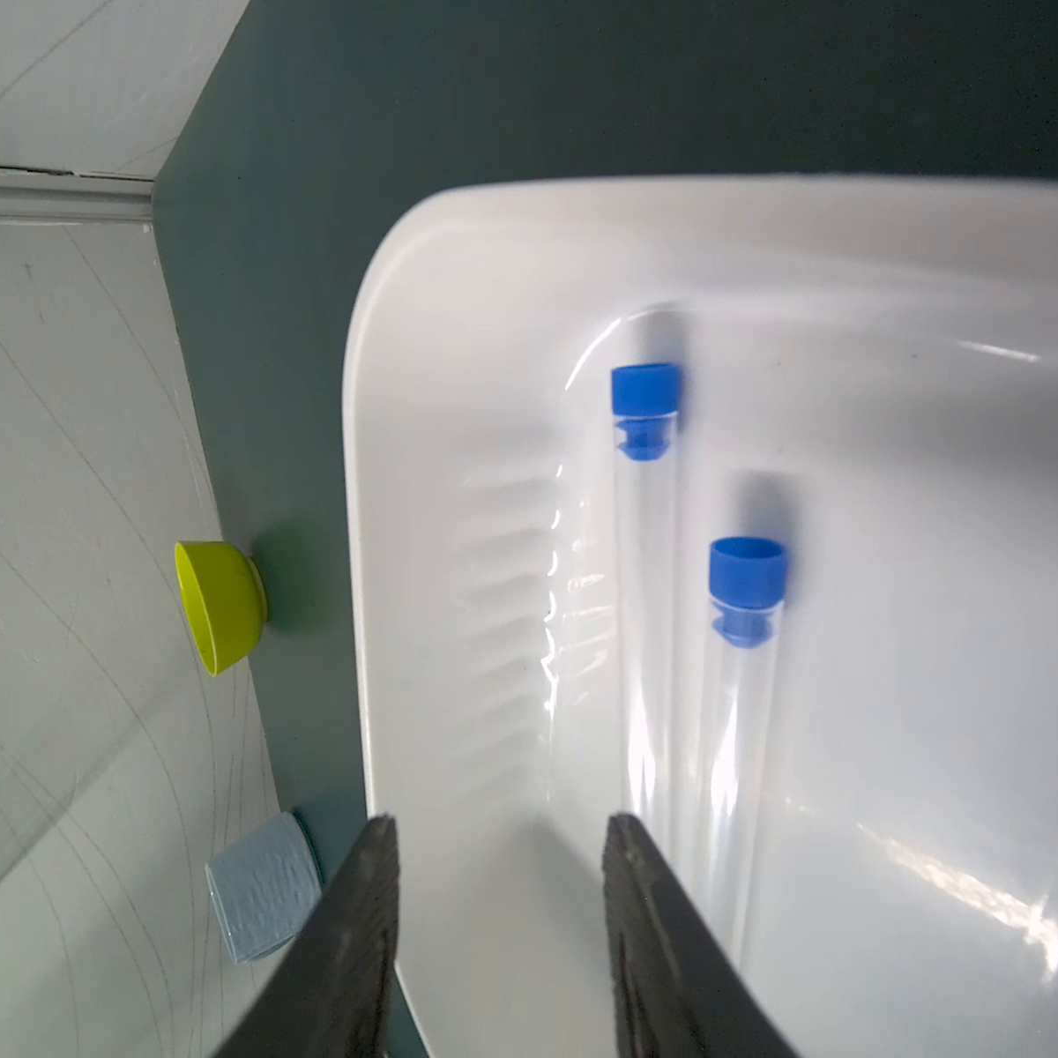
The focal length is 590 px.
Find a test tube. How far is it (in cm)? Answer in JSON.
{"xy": [749, 563], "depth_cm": 12.8}
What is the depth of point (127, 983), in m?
0.630
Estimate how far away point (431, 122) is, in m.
0.205
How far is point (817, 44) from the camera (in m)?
0.110
